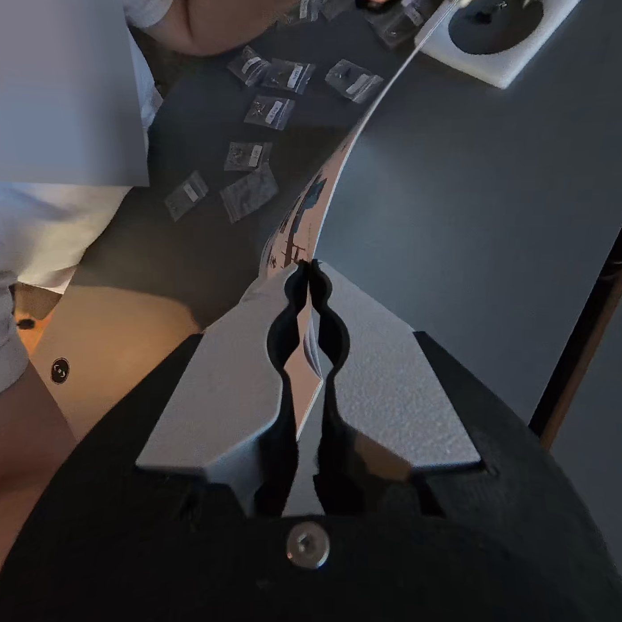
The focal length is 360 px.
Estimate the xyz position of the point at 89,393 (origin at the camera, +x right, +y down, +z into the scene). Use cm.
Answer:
(-28.9, 10.6, 47.3)

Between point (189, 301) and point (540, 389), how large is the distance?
382 millimetres

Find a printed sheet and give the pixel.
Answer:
(305, 210)

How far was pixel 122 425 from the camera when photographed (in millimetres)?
73

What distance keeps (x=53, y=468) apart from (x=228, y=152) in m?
0.380

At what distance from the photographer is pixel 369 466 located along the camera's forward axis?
0.070 metres

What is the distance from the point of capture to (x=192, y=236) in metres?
0.457

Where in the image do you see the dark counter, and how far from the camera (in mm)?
(488, 238), 340 mm

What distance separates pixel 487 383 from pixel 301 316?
0.228m

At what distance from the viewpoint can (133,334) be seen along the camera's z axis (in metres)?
0.464

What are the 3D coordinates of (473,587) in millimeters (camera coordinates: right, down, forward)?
(21, 35, 48)

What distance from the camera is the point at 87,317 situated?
495mm

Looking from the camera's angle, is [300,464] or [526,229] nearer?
[526,229]

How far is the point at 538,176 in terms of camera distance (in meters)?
0.333

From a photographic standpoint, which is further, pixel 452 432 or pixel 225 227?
pixel 225 227

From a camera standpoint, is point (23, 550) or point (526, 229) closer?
point (23, 550)

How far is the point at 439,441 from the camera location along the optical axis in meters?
0.069

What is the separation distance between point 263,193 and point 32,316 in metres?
0.423

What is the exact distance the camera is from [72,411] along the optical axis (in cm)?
47.8
